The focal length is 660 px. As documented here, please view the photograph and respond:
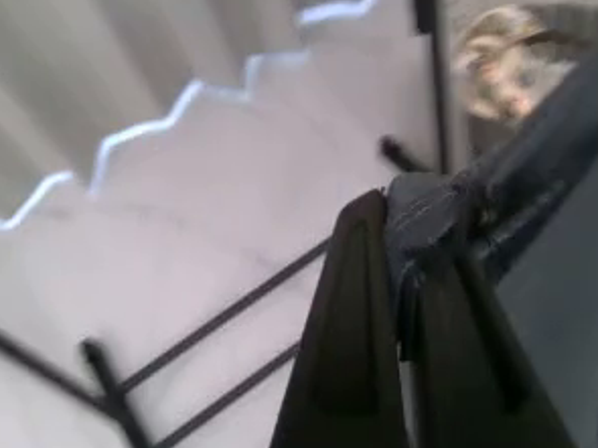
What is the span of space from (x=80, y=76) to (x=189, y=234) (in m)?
0.411

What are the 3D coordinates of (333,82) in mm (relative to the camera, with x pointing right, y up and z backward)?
(85, 335, -1555)

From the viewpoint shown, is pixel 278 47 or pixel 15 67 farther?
pixel 278 47

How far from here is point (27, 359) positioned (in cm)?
90.6

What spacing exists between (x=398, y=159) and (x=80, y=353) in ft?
2.390

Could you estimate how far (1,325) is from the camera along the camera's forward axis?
1.372 meters

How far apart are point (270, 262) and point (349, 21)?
27.54 inches

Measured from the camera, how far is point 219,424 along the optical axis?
3.795 feet

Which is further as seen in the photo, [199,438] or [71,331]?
[71,331]

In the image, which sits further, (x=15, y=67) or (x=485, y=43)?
(x=15, y=67)

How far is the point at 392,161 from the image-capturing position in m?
1.353

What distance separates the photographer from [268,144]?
1.491 metres

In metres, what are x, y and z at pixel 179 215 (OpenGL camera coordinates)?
(-0.254, 0.016, -1.435)

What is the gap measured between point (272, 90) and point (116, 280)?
57.8 cm

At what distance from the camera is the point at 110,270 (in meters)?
1.392

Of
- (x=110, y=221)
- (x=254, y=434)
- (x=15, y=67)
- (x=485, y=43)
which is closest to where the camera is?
(x=485, y=43)

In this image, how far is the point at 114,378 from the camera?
1227 millimetres

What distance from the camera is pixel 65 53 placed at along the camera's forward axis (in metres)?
1.368

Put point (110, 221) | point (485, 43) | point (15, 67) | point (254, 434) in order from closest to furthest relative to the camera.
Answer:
point (485, 43) → point (254, 434) → point (15, 67) → point (110, 221)

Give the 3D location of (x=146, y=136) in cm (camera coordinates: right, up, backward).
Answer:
(-35.7, 20.6, -158.0)

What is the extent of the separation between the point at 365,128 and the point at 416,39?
29.4 centimetres

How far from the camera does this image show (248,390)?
3.873 feet

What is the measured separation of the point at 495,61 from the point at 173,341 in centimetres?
79.5
